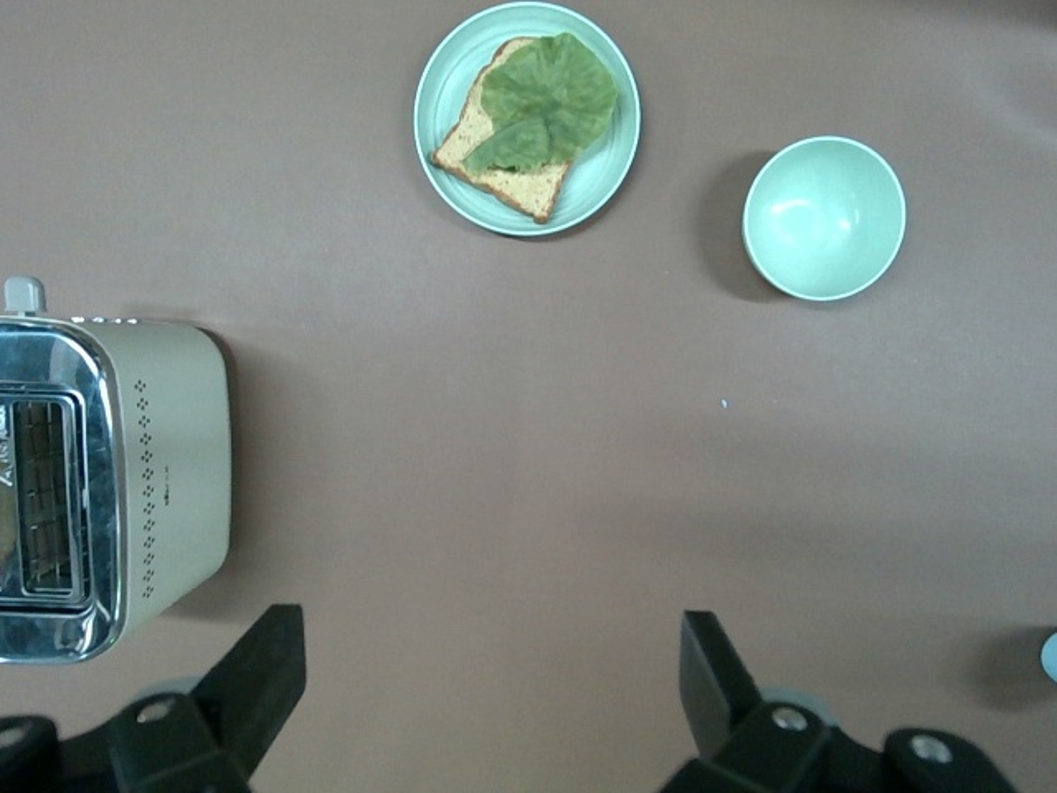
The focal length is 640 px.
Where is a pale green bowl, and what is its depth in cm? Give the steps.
Position in the image: (823, 223)
Opposite edges: (824, 137), (824, 299)
Size in pixels = 299 − 137 = 162 px
Real size ≈ 13.6 cm
Distance = focal length × real size / size in pixels = 640 × 13.6 / 162 = 53.7 cm
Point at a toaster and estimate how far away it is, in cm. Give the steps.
Position in the image: (116, 412)
Opposite edges: (115, 319), (115, 641)
Size in pixels = 641 − 319 = 322 px
Real size ≈ 24.5 cm
Distance = focal length × real size / size in pixels = 640 × 24.5 / 322 = 48.7 cm
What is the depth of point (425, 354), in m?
0.609
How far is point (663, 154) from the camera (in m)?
0.582
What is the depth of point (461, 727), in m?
0.648
